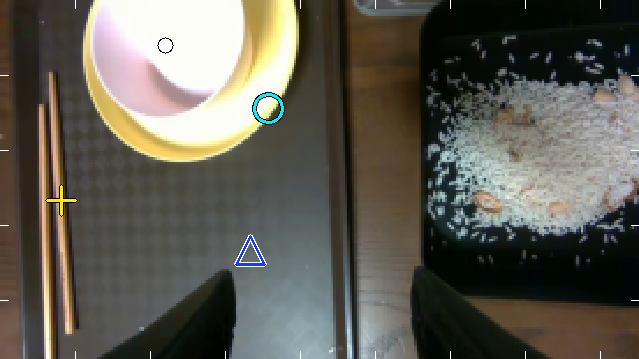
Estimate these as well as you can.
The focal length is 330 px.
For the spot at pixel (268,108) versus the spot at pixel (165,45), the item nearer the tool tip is the spot at pixel (268,108).
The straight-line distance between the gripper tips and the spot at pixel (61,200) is 30.8 centimetres.
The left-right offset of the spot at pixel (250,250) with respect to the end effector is 5.4 centimetres to the left.
